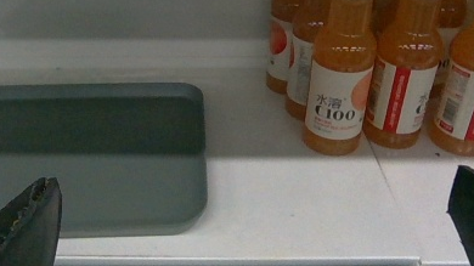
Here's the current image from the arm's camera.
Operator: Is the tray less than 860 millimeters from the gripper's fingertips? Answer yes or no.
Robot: yes
